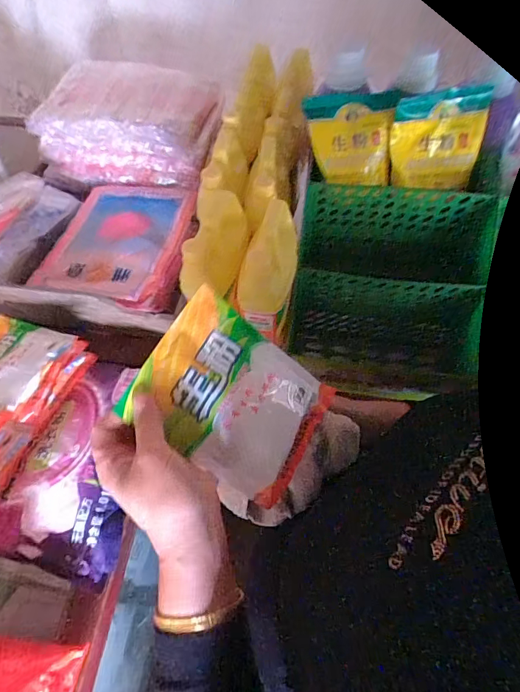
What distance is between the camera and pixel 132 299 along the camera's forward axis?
0.628 meters

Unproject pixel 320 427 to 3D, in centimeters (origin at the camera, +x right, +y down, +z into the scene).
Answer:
(5.9, 8.0, 39.9)

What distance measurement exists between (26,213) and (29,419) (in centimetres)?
38.7

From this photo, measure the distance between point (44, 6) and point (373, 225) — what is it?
1.273 meters

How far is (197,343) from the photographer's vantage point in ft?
1.215

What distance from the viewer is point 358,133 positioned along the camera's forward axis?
21.06 inches

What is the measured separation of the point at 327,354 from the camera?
649 mm

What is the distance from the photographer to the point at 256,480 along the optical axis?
0.368 metres

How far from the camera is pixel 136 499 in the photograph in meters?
0.286

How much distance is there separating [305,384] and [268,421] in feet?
0.184

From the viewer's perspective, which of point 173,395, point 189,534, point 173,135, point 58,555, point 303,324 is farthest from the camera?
point 173,135

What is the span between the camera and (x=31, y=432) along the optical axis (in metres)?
0.525

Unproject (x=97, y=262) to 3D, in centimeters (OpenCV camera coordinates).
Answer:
(-27.2, -13.9, 67.9)

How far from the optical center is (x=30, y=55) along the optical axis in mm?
1405

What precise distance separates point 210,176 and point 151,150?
26.8 centimetres

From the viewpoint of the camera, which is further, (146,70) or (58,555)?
(146,70)

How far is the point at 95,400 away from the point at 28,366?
101mm

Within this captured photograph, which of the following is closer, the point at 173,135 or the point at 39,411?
the point at 39,411

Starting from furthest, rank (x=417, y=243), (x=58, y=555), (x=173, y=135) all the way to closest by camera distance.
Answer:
(x=173, y=135) → (x=417, y=243) → (x=58, y=555)

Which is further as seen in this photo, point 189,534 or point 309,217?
point 309,217

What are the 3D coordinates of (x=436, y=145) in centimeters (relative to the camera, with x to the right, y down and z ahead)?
(22.9, -26.2, 53.0)

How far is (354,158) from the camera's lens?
552 millimetres

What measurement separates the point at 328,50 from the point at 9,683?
58.08 inches
